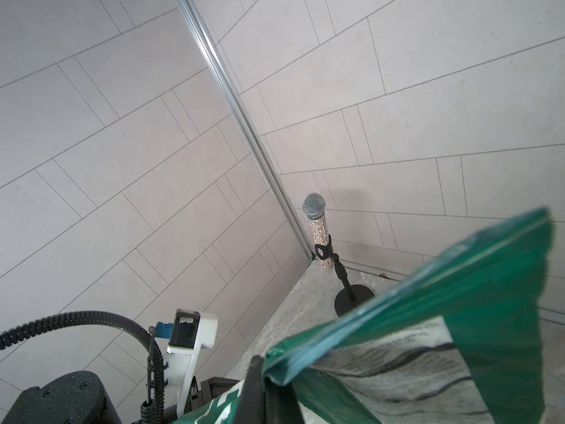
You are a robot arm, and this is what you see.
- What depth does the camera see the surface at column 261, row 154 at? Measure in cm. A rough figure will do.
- Approx. 78 cm.
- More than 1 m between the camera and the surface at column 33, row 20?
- No.
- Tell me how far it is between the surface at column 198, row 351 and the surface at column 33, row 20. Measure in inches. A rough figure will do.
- Approx. 26 in.
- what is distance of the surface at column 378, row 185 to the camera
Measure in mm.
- Approx. 571 mm.
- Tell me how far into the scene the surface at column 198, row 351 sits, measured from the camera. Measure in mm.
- Approx. 245 mm.
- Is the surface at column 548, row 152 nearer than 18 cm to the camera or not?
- No.
